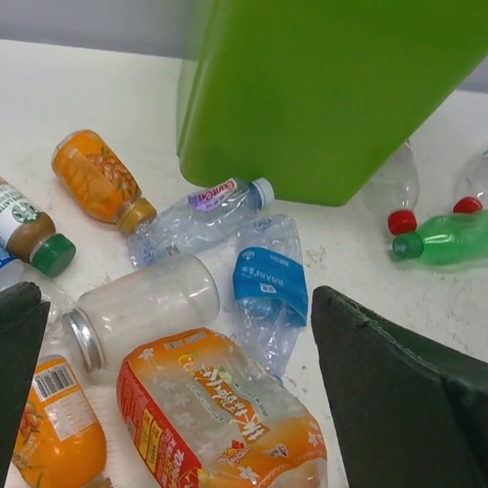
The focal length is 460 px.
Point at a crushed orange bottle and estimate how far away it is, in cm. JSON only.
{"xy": [96, 177], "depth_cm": 45.3}
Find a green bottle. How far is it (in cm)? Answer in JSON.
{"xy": [458, 238], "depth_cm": 53.3}
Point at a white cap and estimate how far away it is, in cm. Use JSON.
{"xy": [263, 185], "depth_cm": 51.1}
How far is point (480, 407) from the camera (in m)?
0.06
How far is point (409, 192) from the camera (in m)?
0.62
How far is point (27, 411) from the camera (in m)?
0.31
